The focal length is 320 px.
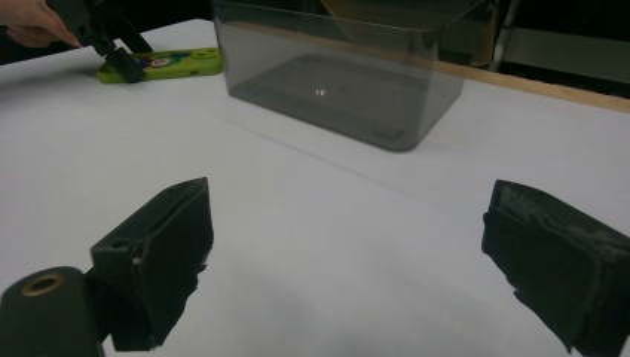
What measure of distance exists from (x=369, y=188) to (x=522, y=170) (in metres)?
0.124

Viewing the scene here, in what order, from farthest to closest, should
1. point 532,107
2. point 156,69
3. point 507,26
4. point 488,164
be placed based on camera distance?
point 507,26
point 156,69
point 532,107
point 488,164

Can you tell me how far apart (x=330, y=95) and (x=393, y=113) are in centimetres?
5.7

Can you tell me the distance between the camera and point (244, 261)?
7.49 inches

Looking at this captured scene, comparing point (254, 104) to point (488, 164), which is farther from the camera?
point (254, 104)

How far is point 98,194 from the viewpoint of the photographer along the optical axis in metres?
0.238

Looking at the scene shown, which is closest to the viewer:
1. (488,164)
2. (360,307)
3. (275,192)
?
(360,307)

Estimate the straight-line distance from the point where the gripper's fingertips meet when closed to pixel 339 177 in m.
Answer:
0.137

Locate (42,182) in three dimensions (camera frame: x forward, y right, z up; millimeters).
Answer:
(250, -212, -2)

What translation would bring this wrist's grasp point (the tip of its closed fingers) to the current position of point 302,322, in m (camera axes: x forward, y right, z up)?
(0.049, -0.015, -0.063)

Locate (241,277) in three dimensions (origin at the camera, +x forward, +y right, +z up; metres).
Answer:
(0.182, -0.041, -0.055)

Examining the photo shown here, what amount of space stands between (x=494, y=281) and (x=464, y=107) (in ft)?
0.701

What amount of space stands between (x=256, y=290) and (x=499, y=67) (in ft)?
5.519

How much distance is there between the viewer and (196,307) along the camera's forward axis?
0.168 m

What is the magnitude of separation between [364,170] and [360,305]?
115mm

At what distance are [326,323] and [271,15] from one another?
0.239 metres

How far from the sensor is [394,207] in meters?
0.223

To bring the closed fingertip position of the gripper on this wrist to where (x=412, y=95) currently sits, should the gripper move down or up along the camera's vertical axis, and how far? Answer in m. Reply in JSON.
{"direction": "up", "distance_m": 0.071}

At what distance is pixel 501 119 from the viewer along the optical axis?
1.030 ft

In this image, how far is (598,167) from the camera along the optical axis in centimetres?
25.4

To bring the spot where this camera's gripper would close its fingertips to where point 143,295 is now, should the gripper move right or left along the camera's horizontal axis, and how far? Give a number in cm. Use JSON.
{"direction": "left", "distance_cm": 4.2}

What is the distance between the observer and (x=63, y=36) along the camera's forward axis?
14.29 inches

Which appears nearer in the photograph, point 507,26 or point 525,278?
point 525,278

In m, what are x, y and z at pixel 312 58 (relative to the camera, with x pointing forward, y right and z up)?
(0.267, -0.001, 0.100)

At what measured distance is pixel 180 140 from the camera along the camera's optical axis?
0.294m

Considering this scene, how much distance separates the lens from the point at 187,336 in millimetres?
157

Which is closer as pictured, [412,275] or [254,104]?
[412,275]
